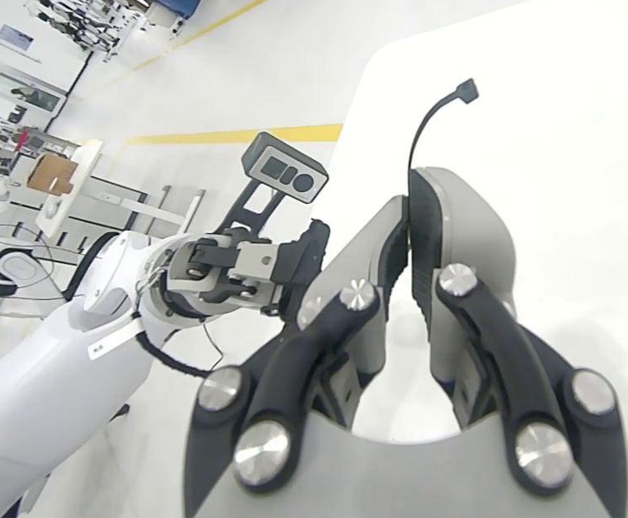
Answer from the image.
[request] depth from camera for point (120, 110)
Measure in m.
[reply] 5.683 metres.
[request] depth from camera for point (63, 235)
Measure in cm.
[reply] 356.4 centimetres.
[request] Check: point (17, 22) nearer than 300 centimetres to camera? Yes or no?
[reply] No.
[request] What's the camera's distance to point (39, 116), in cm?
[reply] 626.7 centimetres.
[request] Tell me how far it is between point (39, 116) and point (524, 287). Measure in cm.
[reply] 749.6 centimetres.
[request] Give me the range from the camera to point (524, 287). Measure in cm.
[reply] 31.7 centimetres.
